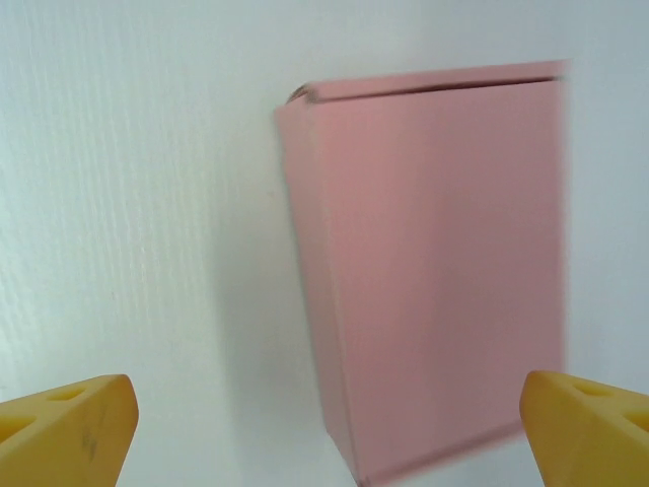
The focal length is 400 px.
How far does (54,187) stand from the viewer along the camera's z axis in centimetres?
14.1

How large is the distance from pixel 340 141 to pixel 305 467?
0.155 meters

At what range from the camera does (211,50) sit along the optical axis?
0.151m

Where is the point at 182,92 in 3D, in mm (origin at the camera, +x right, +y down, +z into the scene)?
(-55, -57, 150)

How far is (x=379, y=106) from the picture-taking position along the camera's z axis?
0.389ft

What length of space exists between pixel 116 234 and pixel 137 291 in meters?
0.023

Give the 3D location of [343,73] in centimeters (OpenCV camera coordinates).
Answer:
(0.7, -7.2, 16.7)

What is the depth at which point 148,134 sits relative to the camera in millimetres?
148

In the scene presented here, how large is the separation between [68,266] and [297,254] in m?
0.088

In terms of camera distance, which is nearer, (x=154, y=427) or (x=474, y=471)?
(x=154, y=427)

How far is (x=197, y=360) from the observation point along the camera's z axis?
166 mm

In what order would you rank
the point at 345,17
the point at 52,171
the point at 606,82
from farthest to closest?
1. the point at 606,82
2. the point at 345,17
3. the point at 52,171

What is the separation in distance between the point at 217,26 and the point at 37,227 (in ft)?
0.328

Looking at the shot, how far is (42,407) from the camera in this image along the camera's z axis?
0.074m

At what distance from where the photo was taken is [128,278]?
15.3 cm

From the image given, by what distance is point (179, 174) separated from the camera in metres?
0.154

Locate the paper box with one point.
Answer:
(436, 264)

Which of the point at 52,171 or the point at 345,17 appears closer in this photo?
the point at 52,171
